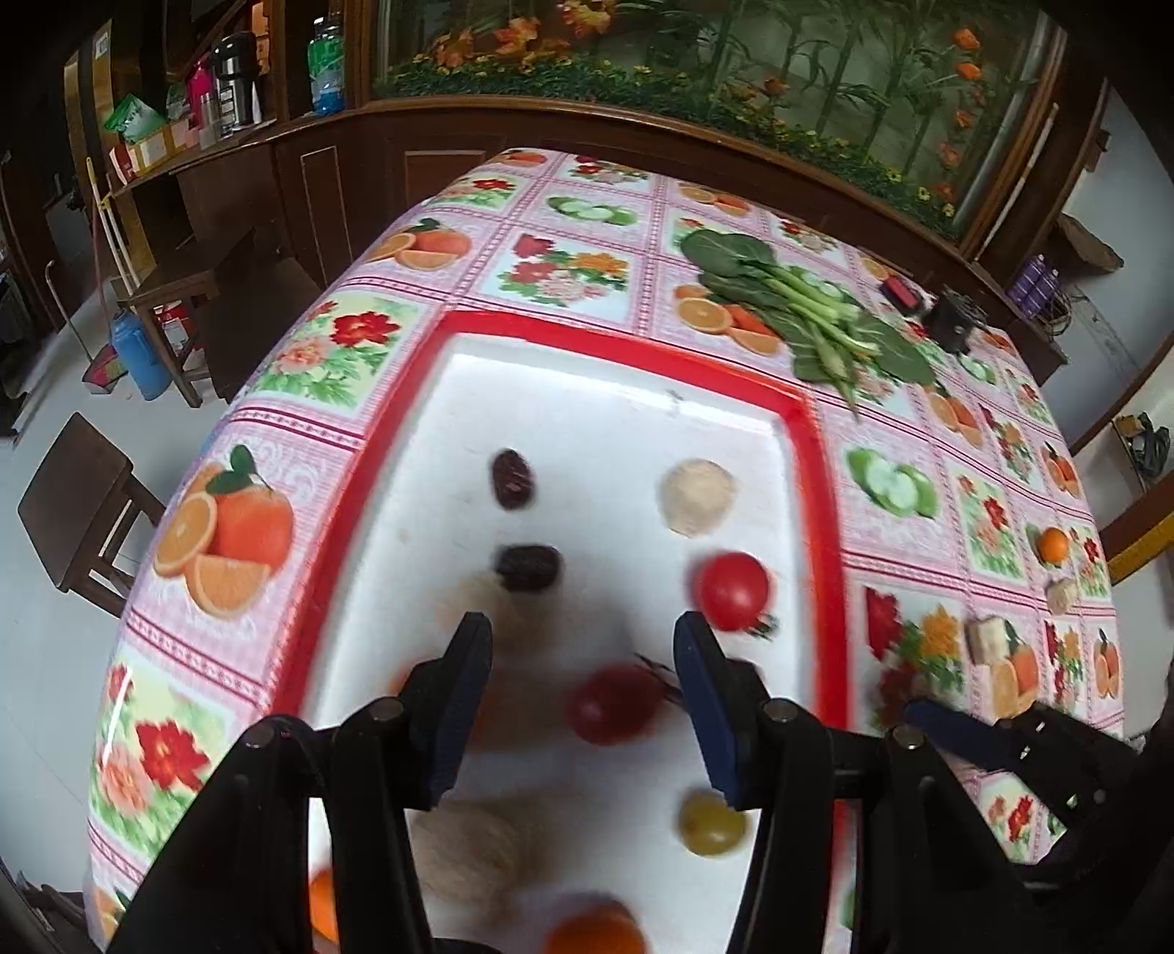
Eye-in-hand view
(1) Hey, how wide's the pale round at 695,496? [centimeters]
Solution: 3.2 centimeters.
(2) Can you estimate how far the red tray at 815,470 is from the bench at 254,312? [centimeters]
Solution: 92.7 centimeters.
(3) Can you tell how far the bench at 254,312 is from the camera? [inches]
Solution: 25.1 inches.
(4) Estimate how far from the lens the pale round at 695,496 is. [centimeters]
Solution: 18.3 centimeters.
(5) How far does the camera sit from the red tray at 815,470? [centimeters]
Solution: 20.4 centimeters.
